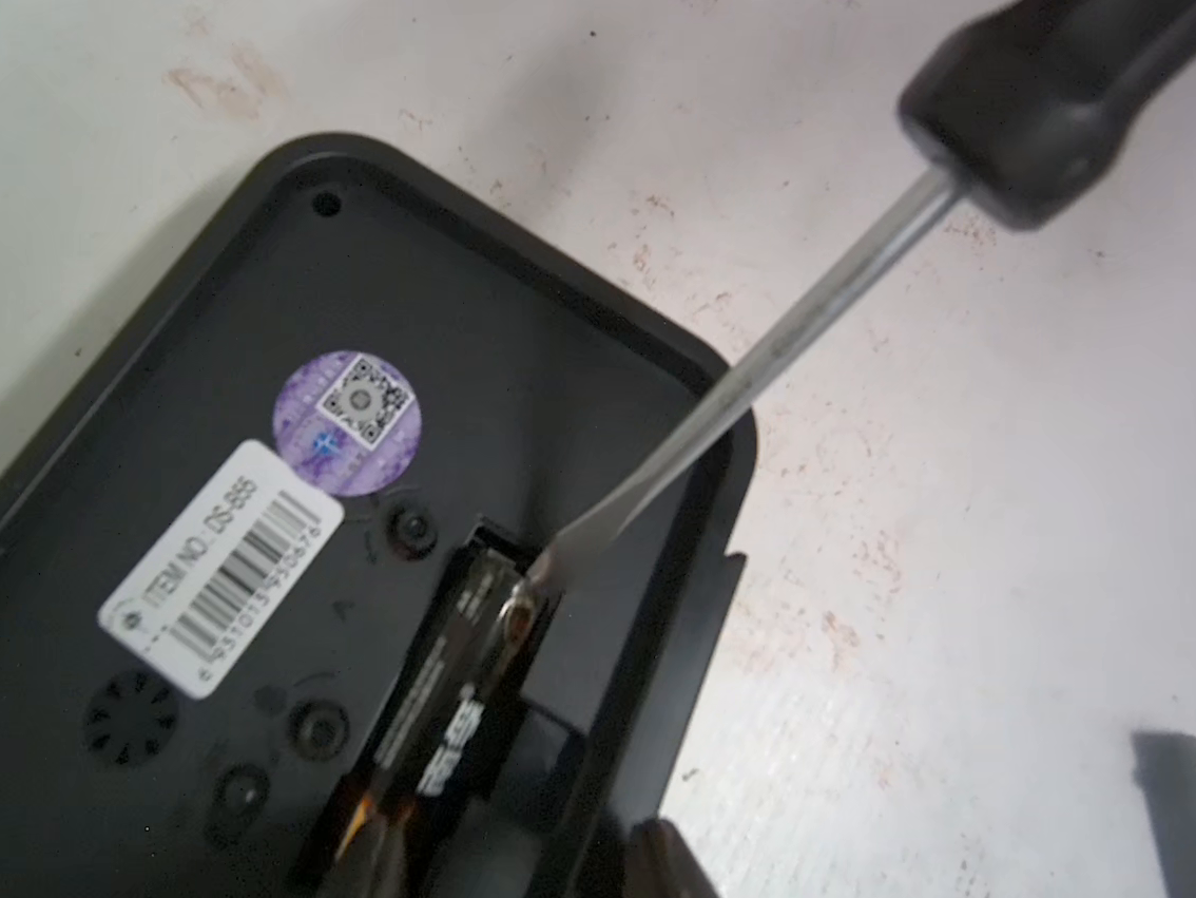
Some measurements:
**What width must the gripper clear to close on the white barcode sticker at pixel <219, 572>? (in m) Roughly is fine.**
0.02 meters

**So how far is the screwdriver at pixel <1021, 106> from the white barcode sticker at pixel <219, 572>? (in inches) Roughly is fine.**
4 inches

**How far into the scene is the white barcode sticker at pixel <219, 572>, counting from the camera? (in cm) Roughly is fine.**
10 centimeters

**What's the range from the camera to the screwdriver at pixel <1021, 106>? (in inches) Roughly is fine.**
3 inches

